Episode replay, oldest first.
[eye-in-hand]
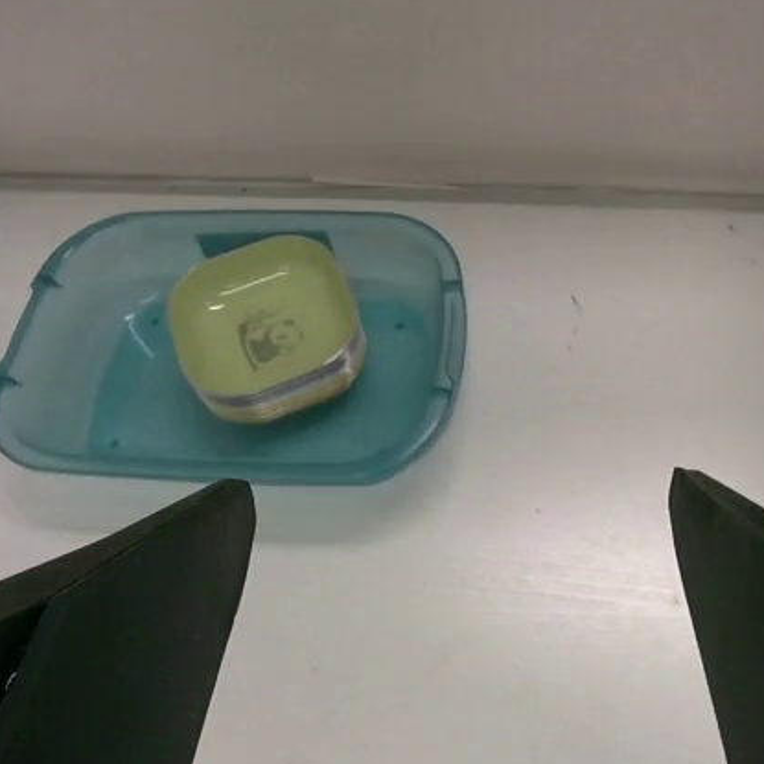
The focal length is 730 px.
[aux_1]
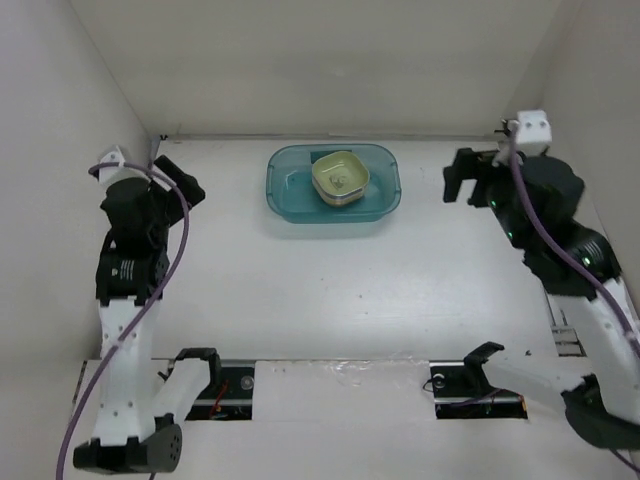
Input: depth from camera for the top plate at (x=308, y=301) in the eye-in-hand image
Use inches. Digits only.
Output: 24.1
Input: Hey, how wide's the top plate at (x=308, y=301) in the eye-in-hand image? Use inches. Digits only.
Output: 5.8
